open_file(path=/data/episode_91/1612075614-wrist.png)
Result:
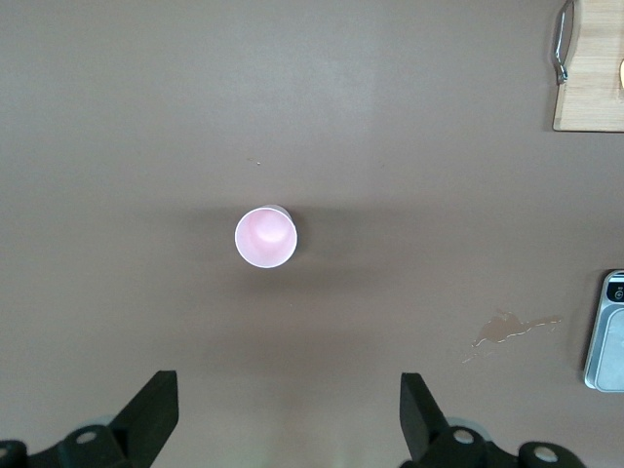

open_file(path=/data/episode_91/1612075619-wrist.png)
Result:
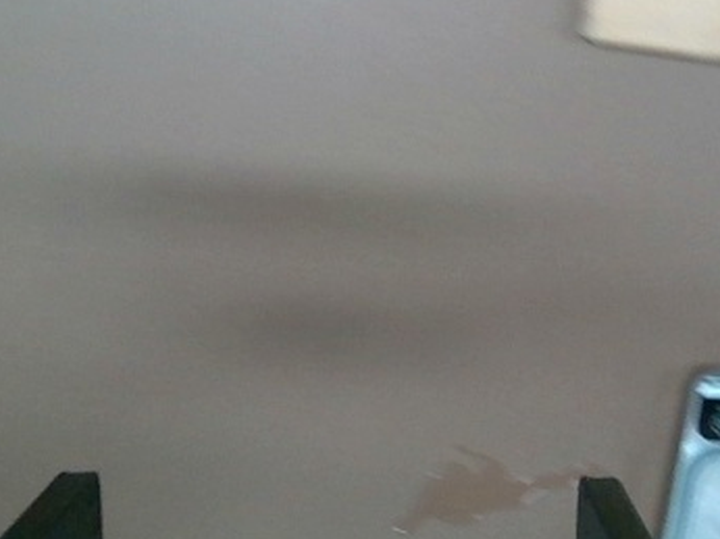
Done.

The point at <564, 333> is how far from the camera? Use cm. I'd estimate 52.8 centimetres.
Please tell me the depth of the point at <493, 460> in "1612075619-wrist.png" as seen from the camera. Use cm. Estimated at 54.9 centimetres.
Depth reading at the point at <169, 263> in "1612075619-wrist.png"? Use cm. Looks like 49.0 centimetres.
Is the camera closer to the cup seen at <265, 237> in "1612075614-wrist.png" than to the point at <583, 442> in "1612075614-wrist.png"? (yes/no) Yes
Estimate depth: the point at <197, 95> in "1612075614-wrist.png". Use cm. Somewhere near 49.2 centimetres.
